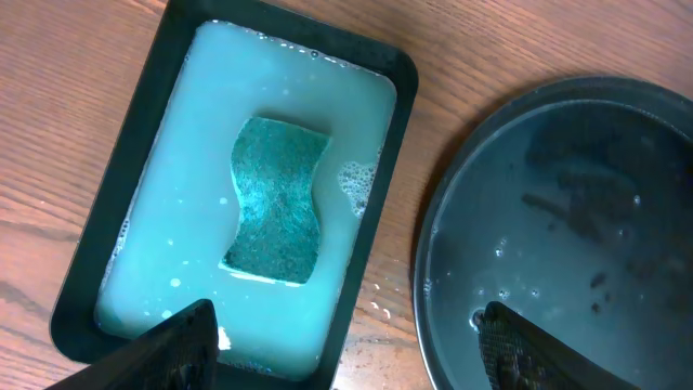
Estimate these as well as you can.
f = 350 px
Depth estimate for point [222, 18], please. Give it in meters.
0.277 meters
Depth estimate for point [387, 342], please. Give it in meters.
0.290 meters
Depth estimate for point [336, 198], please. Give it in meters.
0.284 meters
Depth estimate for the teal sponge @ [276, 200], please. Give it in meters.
0.253 meters
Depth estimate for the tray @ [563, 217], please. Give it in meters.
0.312 meters
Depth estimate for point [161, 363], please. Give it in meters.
0.069 meters
